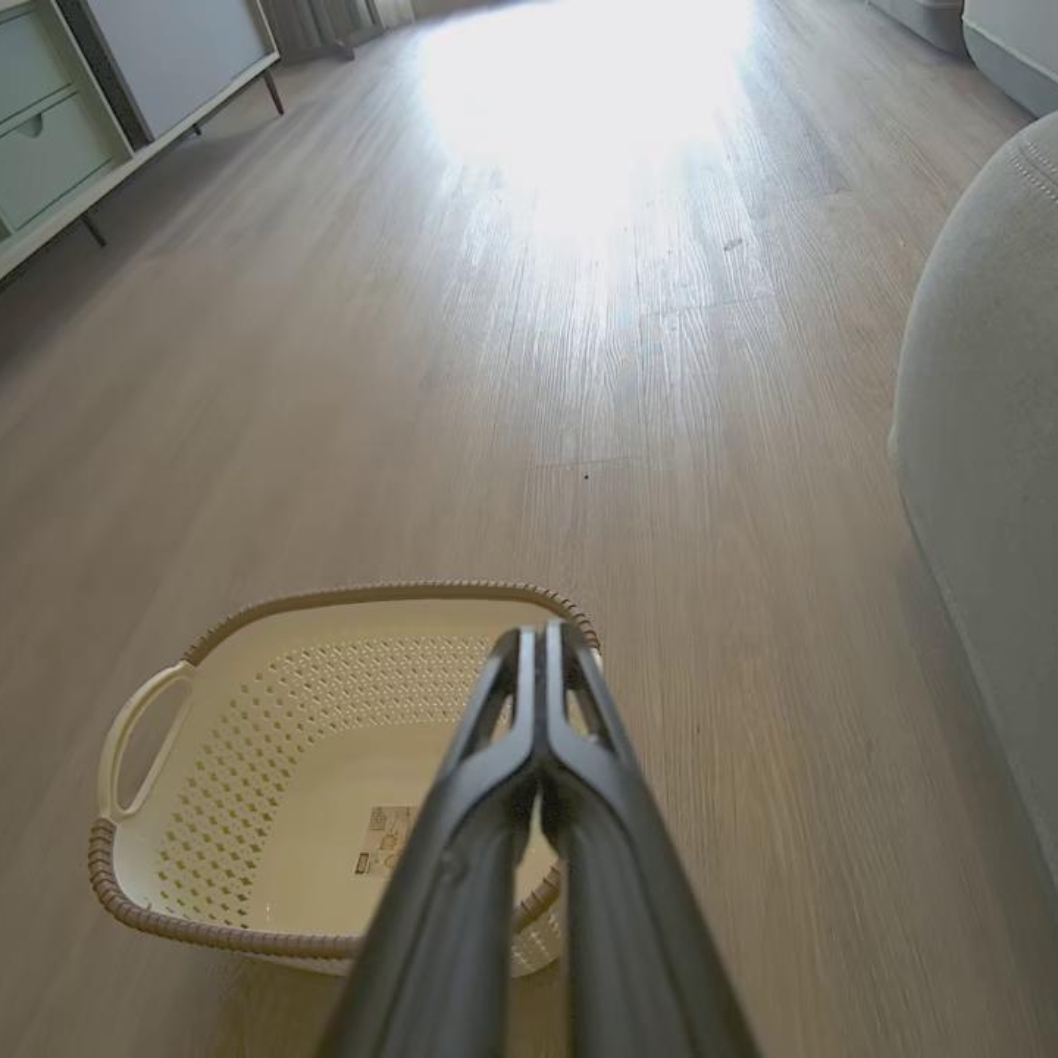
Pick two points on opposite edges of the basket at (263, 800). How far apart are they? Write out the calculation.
Actual size ~ 24.9 cm
Edges: (159, 935), (433, 584)
Size in the image = sqrt((433 - 159)**2 + (935 - 584)**2) = 445 px
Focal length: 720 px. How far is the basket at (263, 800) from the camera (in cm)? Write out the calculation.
Distance from the camera = focal length * actual size / size in the image = 720 * 24.9 / 445 = 40.3 cm
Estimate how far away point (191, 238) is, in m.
1.630
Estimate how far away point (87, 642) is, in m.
0.751
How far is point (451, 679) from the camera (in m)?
0.509
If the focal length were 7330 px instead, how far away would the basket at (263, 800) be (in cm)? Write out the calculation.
Distance from the camera = focal length * actual size / size in the image = 7330 * 24.9 / 445 = 410.2 cm
